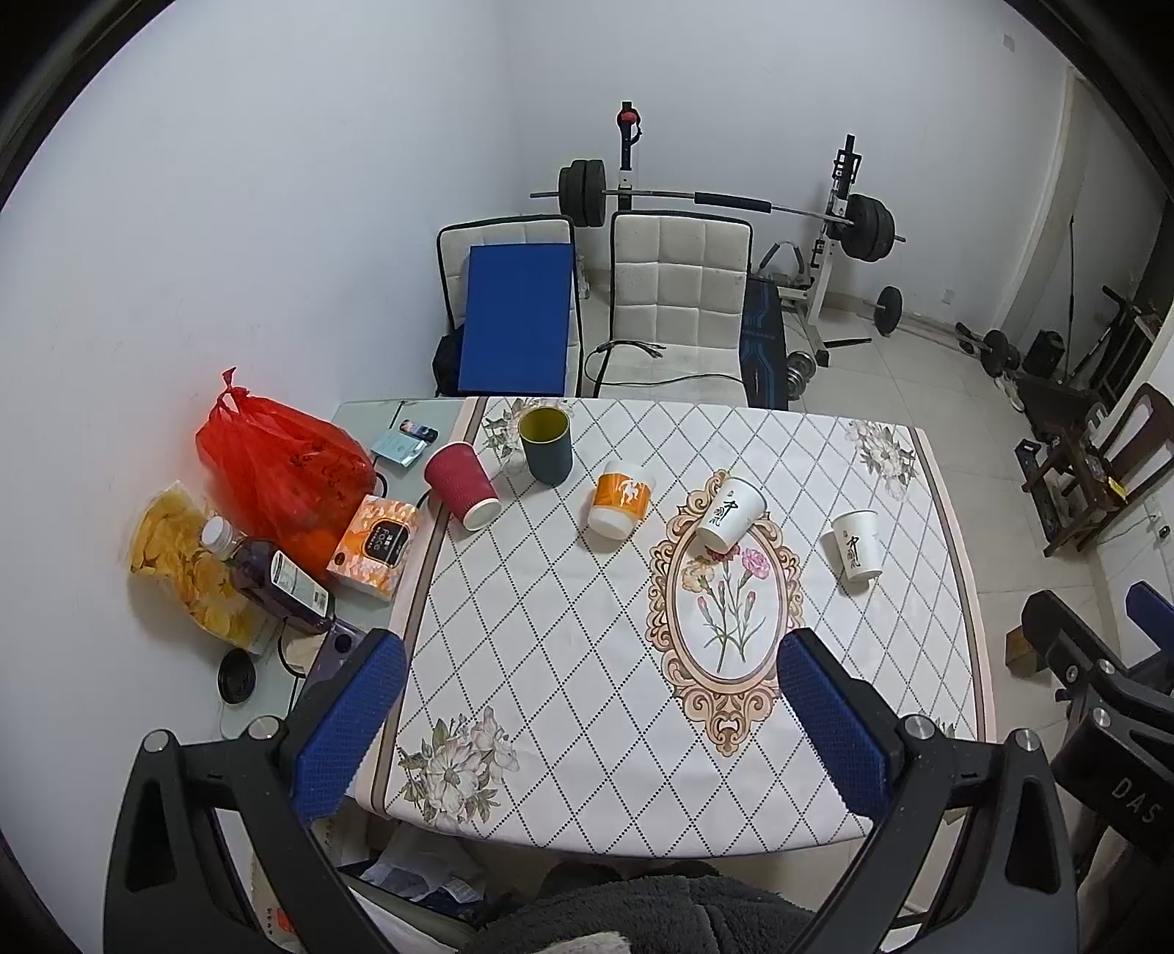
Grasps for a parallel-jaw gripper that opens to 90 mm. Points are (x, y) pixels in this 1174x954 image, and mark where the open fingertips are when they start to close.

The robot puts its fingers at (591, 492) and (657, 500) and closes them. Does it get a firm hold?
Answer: Yes

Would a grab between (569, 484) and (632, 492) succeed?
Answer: No

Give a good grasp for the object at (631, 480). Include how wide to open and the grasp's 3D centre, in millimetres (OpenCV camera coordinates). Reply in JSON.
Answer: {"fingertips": [[590, 491], [653, 510]], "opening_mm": 88, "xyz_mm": [40, 3, 589]}

